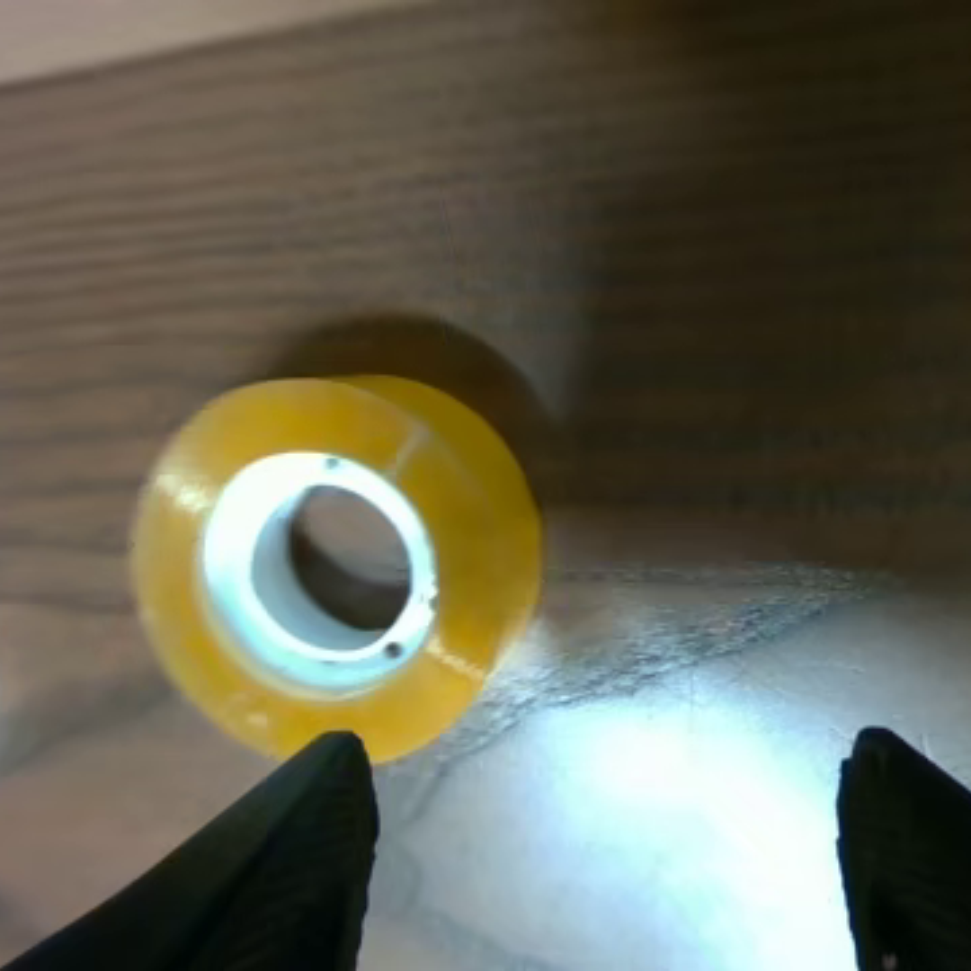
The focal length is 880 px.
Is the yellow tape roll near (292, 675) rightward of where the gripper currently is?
No
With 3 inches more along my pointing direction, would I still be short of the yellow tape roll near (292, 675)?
No
